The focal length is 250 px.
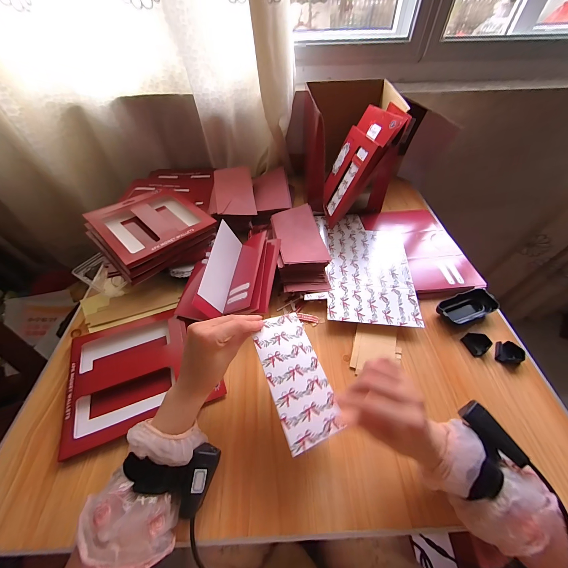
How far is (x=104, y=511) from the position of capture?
261 millimetres

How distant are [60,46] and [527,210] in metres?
1.684

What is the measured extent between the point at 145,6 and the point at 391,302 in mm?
818

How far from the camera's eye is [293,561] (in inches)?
15.46

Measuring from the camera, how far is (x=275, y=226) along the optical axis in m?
0.574

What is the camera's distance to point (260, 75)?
0.560 metres

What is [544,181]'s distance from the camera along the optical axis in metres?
0.998

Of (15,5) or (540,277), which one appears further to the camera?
(540,277)

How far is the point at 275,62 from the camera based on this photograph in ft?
1.772

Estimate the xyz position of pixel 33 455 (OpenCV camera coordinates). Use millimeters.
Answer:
(-361, 247, 360)

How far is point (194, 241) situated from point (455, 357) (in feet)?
1.806

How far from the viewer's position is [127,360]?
1.477 feet

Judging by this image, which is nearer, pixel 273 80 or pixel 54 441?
pixel 54 441

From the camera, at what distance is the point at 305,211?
23.30 inches

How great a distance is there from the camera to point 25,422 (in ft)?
1.271

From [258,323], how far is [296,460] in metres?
0.199

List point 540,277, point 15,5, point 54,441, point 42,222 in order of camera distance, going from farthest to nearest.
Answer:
point 540,277, point 42,222, point 15,5, point 54,441

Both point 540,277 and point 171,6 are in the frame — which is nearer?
point 171,6

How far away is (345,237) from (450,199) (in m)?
1.029

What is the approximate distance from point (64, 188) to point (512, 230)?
1.786m

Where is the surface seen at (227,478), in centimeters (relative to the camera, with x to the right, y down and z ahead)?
(-7.6, 26.3, 33.8)

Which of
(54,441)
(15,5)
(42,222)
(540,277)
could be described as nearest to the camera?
(54,441)

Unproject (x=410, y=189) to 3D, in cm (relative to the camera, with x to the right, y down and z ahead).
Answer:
(37.9, -28.4, 75.1)
